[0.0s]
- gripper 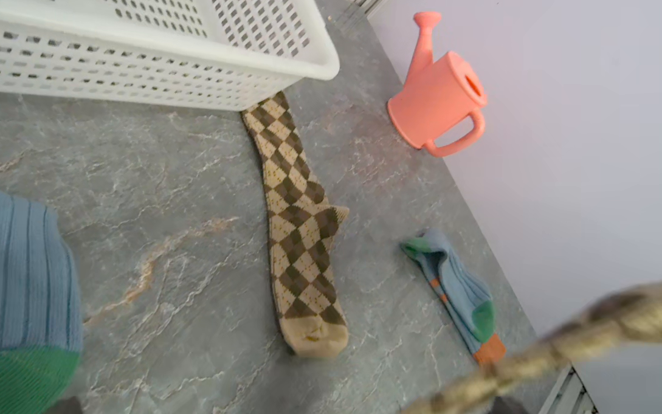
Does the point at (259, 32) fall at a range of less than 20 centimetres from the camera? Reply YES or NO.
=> NO.
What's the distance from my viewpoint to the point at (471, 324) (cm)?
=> 52.8 centimetres.
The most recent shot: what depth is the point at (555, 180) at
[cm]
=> 71.0 centimetres.
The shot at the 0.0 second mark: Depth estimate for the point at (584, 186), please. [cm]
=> 69.0 centimetres.
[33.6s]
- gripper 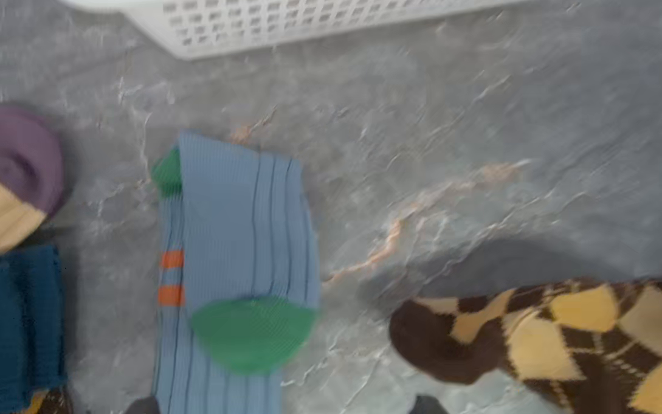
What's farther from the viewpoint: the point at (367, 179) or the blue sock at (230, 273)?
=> The point at (367, 179).
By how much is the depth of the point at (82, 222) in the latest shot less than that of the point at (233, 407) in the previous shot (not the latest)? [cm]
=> 3.7 centimetres.
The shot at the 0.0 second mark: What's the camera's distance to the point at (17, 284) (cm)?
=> 19.4 centimetres.
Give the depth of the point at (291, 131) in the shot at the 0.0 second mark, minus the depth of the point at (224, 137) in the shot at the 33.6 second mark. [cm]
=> 19.6 centimetres.
